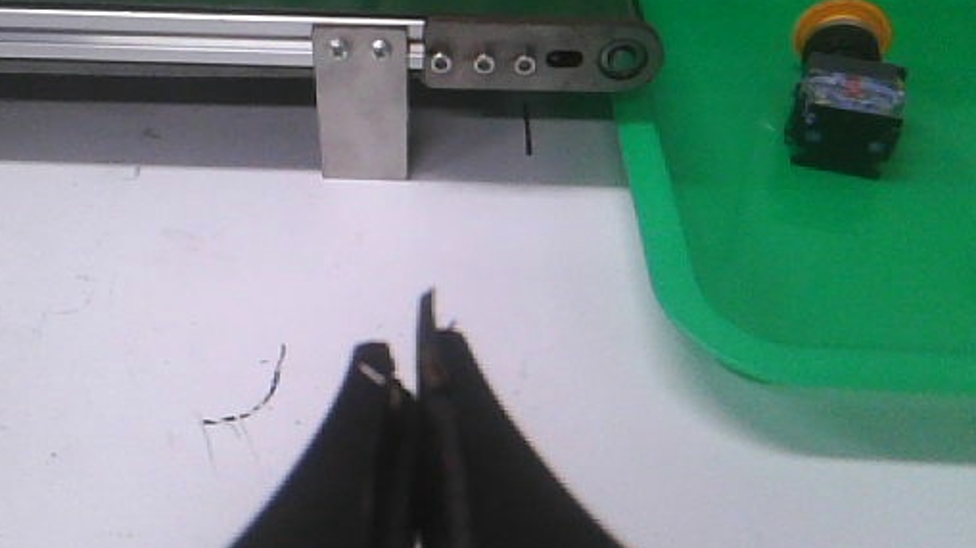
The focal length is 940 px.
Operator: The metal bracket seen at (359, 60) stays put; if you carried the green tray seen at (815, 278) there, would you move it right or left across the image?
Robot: Left
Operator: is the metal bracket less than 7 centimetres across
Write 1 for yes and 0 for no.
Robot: 1
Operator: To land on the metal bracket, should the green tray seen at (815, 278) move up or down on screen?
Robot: Up
